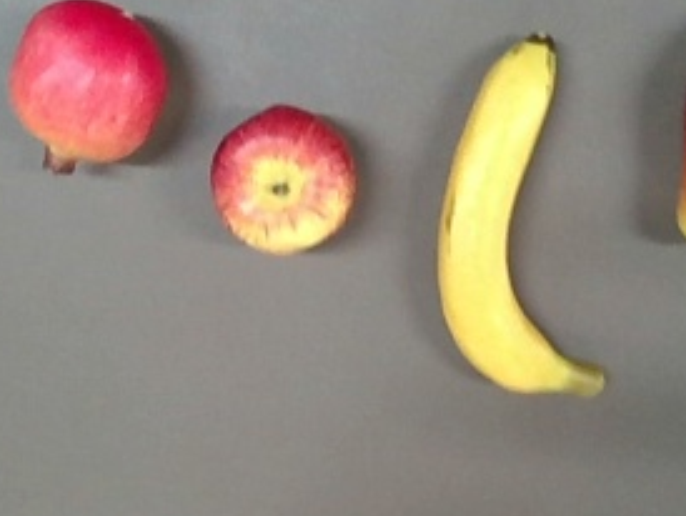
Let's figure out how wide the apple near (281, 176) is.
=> 71 millimetres
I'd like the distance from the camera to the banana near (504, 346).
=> 511 millimetres
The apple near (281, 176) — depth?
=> 470 millimetres
